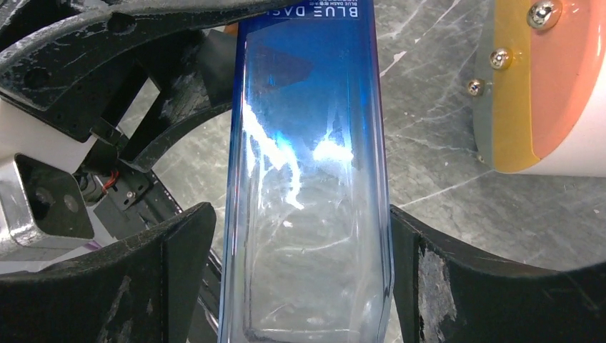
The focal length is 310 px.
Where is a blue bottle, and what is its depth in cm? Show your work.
Location: (306, 293)
Endpoints: (229, 171), (385, 171)
Apparent size = 385 − 229 = 156 px
Physical size ≈ 5.7 cm
Distance = focal length × physical size ÷ apparent size = 310 × 5.7 ÷ 156 = 11.3 cm
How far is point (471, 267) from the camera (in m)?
0.07
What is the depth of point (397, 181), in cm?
45.0
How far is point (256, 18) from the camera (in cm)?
12.9
